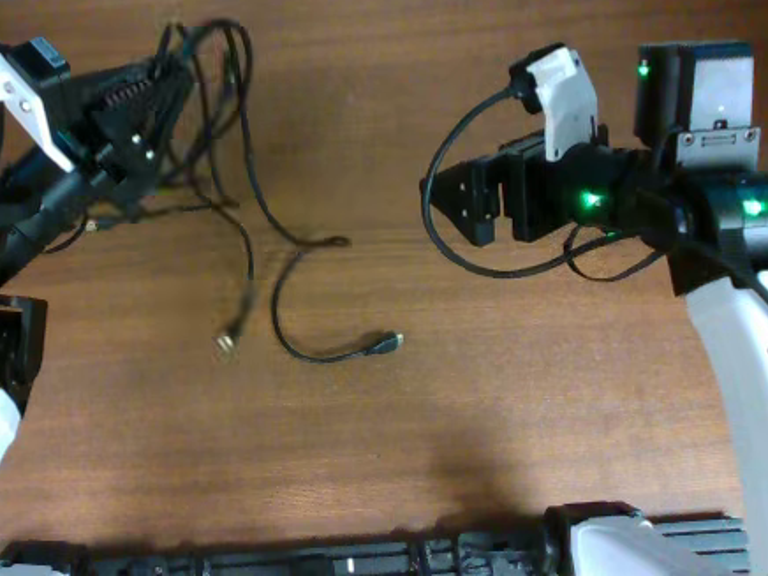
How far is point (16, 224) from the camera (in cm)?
52.4
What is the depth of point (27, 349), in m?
0.524
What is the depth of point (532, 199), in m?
0.578
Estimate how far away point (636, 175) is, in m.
0.530
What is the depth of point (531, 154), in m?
0.572
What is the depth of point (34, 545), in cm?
71.2
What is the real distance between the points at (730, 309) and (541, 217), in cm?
17.4
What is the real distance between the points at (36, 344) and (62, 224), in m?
0.082
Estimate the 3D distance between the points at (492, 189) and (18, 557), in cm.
49.4
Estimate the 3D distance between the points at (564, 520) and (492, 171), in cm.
32.5
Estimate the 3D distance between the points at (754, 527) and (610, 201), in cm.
21.7
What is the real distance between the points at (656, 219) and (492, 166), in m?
0.132
